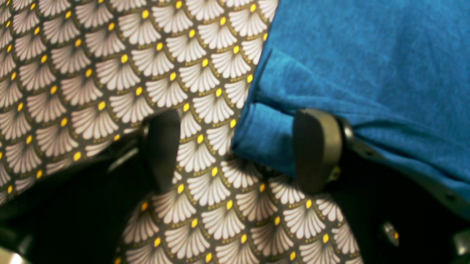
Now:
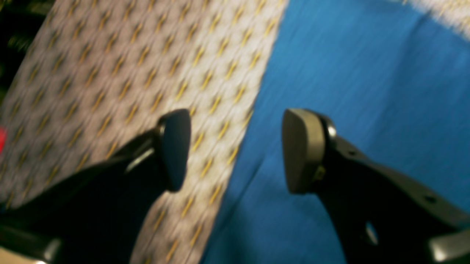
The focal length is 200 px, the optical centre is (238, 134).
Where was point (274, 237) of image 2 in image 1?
out of view
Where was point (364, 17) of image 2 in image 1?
out of view
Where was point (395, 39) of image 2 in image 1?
[397, 19]
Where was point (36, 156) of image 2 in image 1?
out of view
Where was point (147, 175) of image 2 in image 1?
on the gripper
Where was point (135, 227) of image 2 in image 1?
on the gripper
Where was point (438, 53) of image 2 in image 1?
[450, 38]
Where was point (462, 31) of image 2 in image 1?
out of view
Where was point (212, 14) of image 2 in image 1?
out of view
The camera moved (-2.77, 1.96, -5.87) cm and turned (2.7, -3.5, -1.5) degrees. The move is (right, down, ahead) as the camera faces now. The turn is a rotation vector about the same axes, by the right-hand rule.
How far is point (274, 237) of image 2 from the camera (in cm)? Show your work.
Same point in image 1: out of view, so can't triangulate
Estimated depth ≈ 19.7 cm
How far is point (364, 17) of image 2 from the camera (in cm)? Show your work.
Same point in image 1: out of view, so can't triangulate
Estimated depth ≈ 23.1 cm
